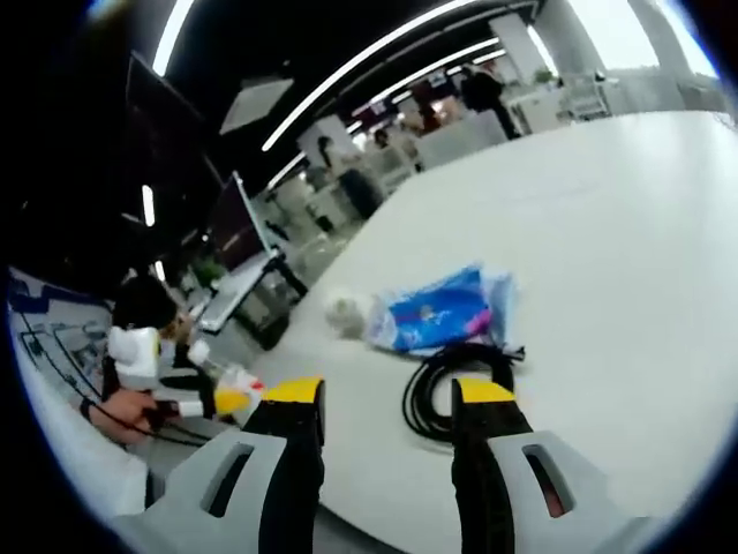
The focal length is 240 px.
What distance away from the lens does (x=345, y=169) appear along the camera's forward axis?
3.396 metres

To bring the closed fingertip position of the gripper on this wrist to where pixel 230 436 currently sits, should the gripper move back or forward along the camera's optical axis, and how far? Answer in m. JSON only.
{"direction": "back", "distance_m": 0.075}

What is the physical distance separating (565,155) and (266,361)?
916 mm

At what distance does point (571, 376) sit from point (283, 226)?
4.913 metres

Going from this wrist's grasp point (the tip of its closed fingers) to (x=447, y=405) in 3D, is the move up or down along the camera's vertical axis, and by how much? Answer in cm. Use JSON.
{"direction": "down", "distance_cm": 7.9}

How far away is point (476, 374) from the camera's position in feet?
0.725

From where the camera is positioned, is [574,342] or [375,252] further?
[375,252]

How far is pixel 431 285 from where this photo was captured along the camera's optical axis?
369 millimetres

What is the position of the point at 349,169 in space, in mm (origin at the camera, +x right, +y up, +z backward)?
(-475, 1489, -3378)

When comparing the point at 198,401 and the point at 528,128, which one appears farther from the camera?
the point at 528,128

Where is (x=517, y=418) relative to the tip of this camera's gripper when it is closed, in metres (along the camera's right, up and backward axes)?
(0.036, 0.003, 0.063)

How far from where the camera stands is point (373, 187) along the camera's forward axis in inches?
135.13

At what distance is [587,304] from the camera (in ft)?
0.648

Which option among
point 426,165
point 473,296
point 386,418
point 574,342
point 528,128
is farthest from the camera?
point 528,128

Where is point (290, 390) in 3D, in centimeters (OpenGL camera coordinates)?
(-3.9, -5.1, -8.9)

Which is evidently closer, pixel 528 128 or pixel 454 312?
pixel 454 312

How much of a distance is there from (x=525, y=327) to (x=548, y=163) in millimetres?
512

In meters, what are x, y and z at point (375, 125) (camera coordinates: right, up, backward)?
(-0.102, 2.143, -3.176)

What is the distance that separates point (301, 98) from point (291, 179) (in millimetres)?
1618

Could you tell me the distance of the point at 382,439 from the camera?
216mm

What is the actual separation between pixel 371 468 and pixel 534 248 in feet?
1.167

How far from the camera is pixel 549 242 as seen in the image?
0.995 feet

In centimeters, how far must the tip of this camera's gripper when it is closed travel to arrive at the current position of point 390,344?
19.0

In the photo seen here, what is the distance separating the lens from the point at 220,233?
26.66 inches

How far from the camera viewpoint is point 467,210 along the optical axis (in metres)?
0.529

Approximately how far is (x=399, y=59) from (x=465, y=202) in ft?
13.404

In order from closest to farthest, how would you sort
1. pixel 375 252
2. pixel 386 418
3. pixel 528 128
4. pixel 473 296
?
pixel 386 418 → pixel 473 296 → pixel 375 252 → pixel 528 128
